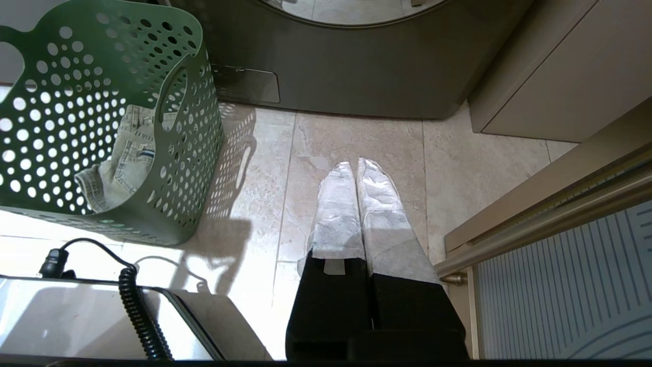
Question: For this image, determine the depth of the basket seen at [188, 153].
Answer: 562 mm

Question: For this image, determine the depth of the spot at pixel [229, 317].
Answer: 644 mm

Question: For this image, determine the depth of the spot at pixel [129, 34].
Answer: 610 mm

Question: For this image, determine the depth of the spot at pixel [494, 63].
Answer: 723 mm

Question: For this image, determine the depth of the spot at pixel [314, 98].
Answer: 778 mm

Question: For this image, determine the depth of the spot at pixel [207, 221].
Answer: 720 mm

Question: Determine whether the spot at pixel [628, 19] is positioned at a distance of less than 200 mm from the camera.
Answer: No

Question: What's the camera's distance to the spot at pixel [118, 92]?
Answer: 701 mm

